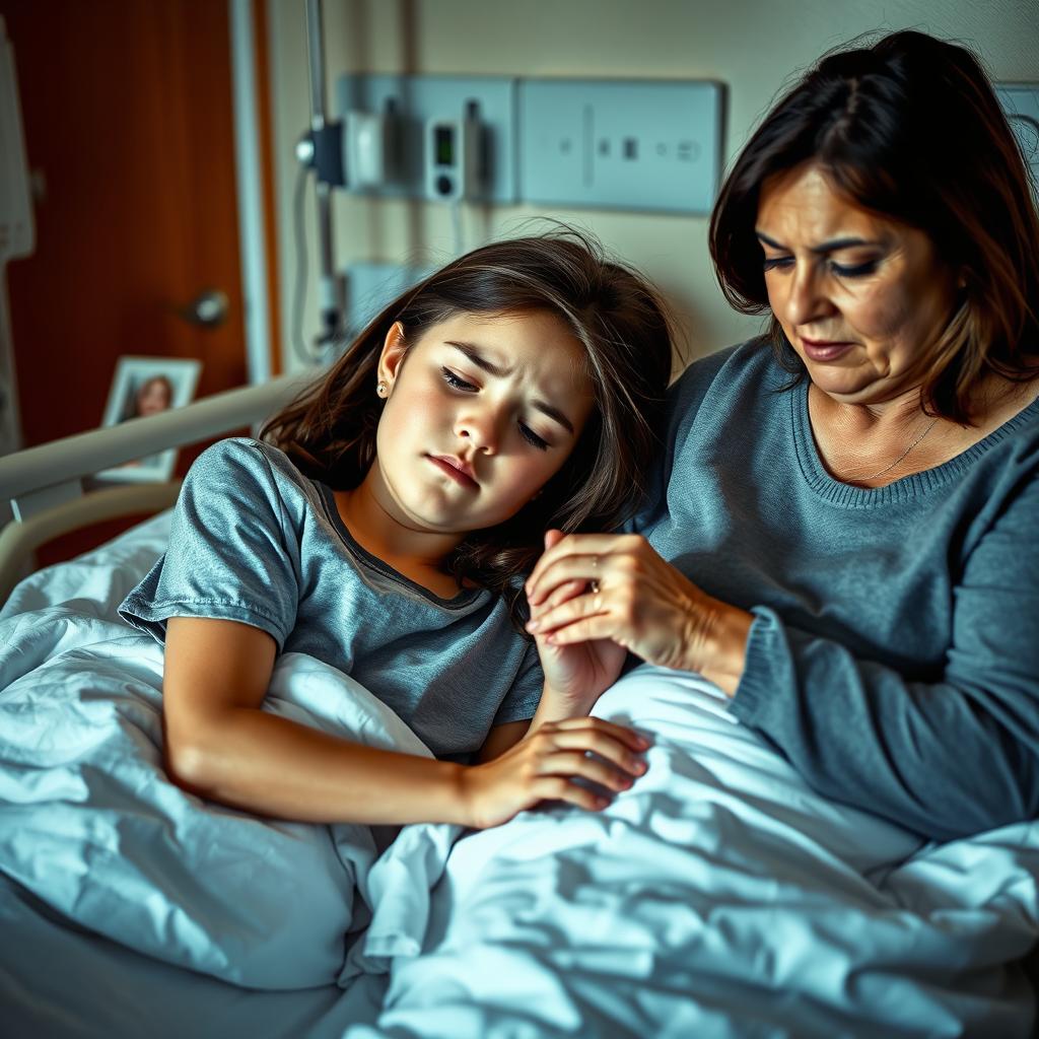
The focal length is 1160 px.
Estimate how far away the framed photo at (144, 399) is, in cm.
215.8
